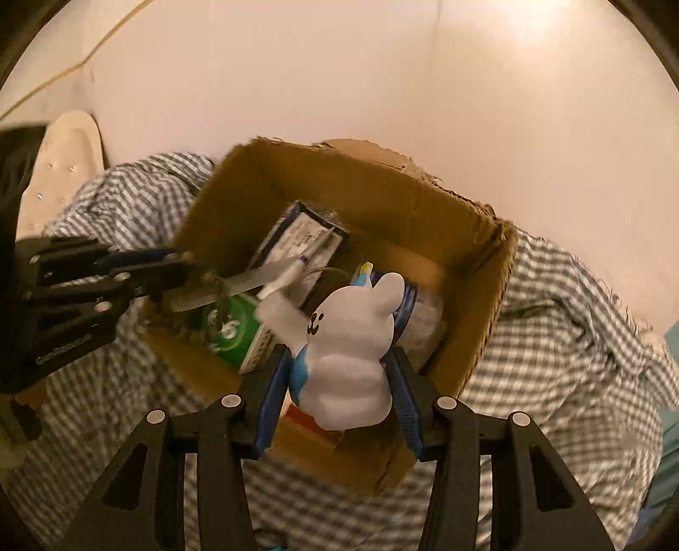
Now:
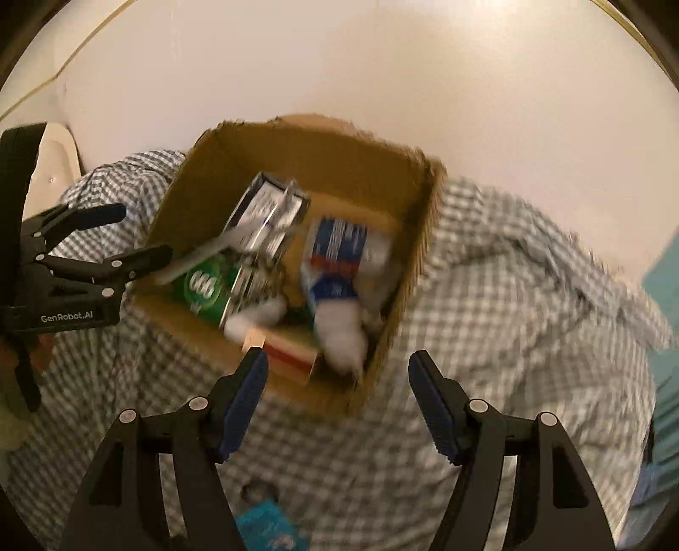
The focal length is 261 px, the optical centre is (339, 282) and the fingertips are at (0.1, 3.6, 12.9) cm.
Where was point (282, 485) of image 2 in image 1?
[293, 535]
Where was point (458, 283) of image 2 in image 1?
[499, 345]
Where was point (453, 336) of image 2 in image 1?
[486, 400]
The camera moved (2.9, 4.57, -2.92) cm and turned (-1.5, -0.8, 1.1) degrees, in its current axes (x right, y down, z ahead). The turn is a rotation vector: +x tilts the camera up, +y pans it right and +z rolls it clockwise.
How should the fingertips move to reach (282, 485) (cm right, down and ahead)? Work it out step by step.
In image 1: (293, 535)
Lens distortion: too large to triangulate
Estimated depth ≈ 20.2 cm
Right of the camera ≈ -5.8 cm
Down from the camera ≈ 20.7 cm
From the fingertips = (right, down, depth) - fingertips = (-5.8, 20.7, 20.2) - (0.1, 3.6, 12.9) = (-5.9, 17.1, 7.3) cm
Is that point where the fingertips would close? no
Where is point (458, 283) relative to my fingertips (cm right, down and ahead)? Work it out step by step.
In image 1: (499, 345)
Lens distortion: too large to triangulate
Estimated depth ≈ 27.6 cm
Right of the camera ≈ 13.6 cm
Down from the camera ≈ 0.2 cm
From the fingertips = (right, down, depth) - fingertips = (13.6, 0.2, 27.6) - (0.1, 3.6, 12.9) = (13.5, -3.4, 14.7) cm
Is that point where the fingertips would close? no
